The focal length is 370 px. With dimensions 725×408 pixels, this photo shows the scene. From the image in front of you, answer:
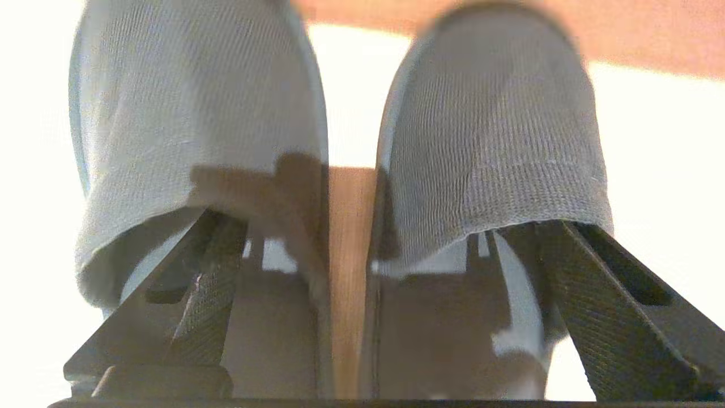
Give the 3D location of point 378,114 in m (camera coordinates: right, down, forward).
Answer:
(0.007, -0.046, 0.181)

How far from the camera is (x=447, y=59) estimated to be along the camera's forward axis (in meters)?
0.163

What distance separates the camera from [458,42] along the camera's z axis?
0.166 m

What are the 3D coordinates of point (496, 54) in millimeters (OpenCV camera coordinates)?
(55, -62, 149)

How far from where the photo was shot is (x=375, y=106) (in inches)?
7.12

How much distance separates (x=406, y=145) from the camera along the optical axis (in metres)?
0.156

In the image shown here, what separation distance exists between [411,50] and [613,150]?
0.409ft

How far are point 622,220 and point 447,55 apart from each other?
0.129 metres

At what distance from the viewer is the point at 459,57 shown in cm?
15.9

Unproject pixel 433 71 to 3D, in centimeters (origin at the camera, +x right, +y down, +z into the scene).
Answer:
(3.1, -6.0, 16.4)

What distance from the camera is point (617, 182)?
19.7 centimetres

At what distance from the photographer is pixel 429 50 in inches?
6.92

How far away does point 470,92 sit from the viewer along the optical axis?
0.466 ft

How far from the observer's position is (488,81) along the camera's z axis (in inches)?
5.55
